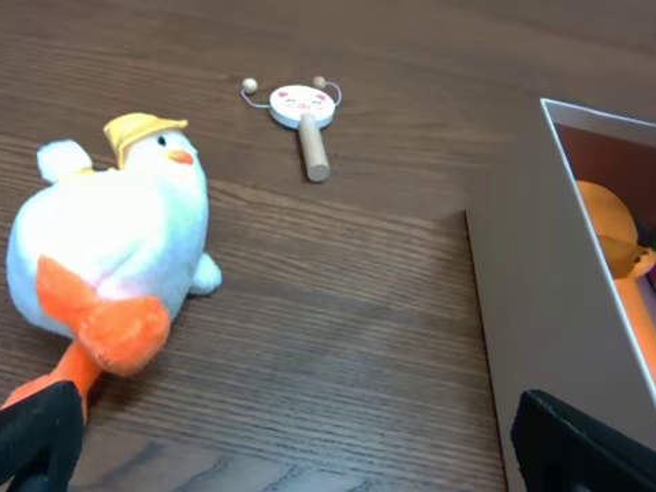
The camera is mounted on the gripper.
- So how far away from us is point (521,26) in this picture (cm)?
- 54 centimetres
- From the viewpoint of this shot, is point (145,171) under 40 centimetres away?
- yes
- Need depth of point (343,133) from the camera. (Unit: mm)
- 344 millimetres
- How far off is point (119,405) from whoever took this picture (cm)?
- 19 centimetres
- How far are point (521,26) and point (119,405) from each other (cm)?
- 58 centimetres
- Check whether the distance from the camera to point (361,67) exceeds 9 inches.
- yes
